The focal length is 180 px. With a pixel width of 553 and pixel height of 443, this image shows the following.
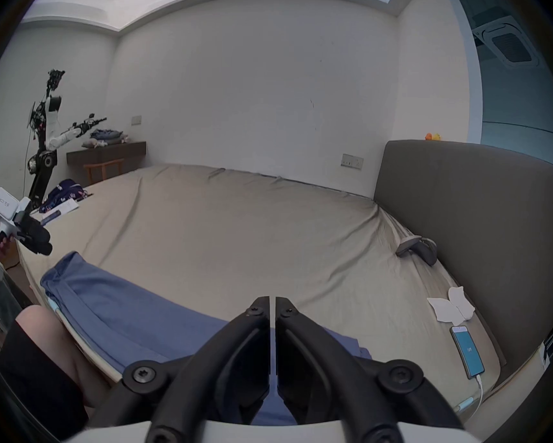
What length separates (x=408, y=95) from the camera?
0.880 meters

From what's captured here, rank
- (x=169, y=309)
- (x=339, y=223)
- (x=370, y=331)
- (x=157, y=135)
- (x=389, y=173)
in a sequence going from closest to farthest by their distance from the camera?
(x=169, y=309) < (x=370, y=331) < (x=339, y=223) < (x=389, y=173) < (x=157, y=135)

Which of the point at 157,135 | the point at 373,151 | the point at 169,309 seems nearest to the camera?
the point at 169,309

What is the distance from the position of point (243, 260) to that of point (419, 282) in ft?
1.761

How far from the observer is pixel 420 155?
73.5 centimetres

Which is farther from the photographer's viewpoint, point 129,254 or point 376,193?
point 376,193

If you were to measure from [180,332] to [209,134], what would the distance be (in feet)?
5.127

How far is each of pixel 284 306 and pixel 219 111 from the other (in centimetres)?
162.4

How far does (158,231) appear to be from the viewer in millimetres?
498

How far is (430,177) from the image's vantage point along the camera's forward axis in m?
0.647

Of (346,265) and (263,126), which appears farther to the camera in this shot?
(263,126)

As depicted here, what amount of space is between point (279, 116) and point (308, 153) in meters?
0.374

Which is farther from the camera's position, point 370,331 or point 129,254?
point 129,254

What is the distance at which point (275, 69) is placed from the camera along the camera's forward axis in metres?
1.117

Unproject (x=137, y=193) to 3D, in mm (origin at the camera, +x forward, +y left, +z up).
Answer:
(762, 718, 146)

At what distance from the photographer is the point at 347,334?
0.284 m

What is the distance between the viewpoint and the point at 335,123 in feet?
4.059

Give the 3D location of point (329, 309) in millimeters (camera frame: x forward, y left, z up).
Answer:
(341, -111, -183)

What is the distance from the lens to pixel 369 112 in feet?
3.774

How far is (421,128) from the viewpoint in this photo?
77.8 centimetres

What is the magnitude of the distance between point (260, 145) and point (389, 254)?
47.99 inches

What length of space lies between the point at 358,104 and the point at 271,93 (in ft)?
2.231

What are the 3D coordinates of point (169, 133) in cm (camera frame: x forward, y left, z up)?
(142.3, 101.9, 84.3)
